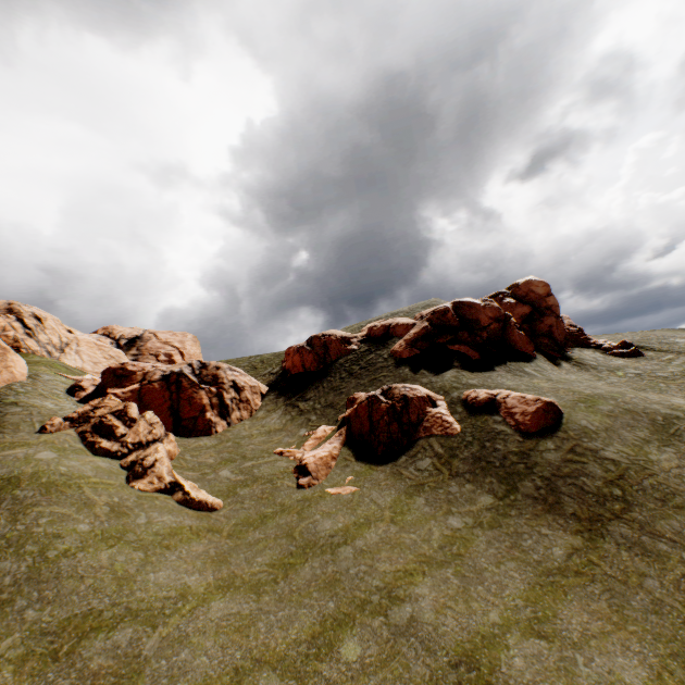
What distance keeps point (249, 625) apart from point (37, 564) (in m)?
7.26

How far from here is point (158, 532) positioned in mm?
13928

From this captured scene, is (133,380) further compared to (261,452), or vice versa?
(133,380)

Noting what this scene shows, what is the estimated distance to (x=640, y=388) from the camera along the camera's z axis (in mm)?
24392

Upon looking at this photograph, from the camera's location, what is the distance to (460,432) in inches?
759

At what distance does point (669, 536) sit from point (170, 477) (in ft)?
67.7

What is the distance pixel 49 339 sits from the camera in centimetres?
4507

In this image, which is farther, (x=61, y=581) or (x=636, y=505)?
(x=636, y=505)

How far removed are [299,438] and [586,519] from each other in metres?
16.1

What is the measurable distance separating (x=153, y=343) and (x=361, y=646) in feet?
194

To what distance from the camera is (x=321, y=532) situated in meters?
14.6

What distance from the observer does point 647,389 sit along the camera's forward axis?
24189 mm

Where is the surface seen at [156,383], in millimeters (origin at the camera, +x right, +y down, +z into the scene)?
(-14241, 3175, 26554)

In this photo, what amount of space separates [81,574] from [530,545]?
1561 centimetres

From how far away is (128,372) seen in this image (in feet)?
89.7

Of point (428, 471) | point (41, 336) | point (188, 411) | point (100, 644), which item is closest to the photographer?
point (100, 644)

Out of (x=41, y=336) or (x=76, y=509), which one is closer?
(x=76, y=509)

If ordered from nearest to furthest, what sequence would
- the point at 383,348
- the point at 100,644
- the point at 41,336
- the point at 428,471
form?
the point at 100,644 → the point at 428,471 → the point at 383,348 → the point at 41,336

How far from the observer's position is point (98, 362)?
4742 cm

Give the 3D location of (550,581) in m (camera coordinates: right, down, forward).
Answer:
(6.86, 7.89, 11.39)

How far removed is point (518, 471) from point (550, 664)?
7940mm

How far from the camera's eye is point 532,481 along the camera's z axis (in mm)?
15307

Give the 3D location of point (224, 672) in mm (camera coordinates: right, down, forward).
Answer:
(-3138, 8801, 9183)
